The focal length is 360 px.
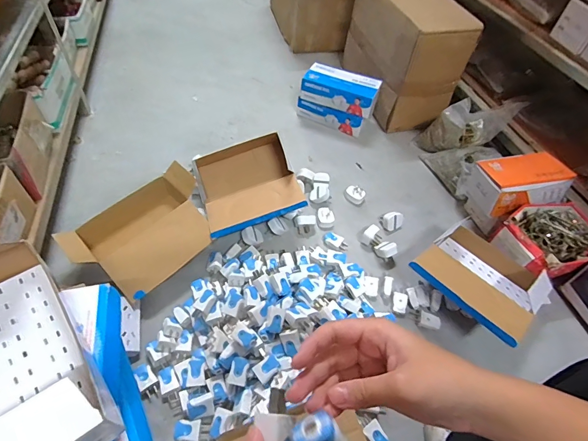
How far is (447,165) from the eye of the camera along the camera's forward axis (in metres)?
0.98

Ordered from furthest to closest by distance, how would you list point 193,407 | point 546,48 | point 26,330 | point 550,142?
1. point 550,142
2. point 546,48
3. point 193,407
4. point 26,330

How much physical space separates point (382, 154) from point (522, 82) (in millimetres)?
457

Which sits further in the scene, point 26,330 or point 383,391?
point 26,330

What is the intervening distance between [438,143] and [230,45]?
0.92m

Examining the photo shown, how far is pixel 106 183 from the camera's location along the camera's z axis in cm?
93.3

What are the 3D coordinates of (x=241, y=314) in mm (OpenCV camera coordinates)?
(-102, 181, 708)

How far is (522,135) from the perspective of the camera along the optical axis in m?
0.98

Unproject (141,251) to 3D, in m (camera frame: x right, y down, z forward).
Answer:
(-0.312, 0.063, 0.738)

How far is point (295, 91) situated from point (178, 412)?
1.00 metres

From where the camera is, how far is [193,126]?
3.583 ft

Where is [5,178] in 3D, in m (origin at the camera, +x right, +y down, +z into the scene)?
(-0.507, -0.075, 0.623)

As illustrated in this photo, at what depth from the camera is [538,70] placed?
978 millimetres

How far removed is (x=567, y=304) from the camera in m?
0.79

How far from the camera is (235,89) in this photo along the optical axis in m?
1.23

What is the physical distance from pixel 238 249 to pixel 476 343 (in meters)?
0.52

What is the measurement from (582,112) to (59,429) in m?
1.24

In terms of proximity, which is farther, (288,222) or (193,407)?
(288,222)

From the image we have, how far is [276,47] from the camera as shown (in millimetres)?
1411

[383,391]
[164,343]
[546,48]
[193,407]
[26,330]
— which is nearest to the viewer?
[383,391]

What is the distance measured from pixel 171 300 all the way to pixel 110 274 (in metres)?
0.13

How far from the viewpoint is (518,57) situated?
1.01m

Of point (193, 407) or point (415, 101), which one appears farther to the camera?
point (415, 101)
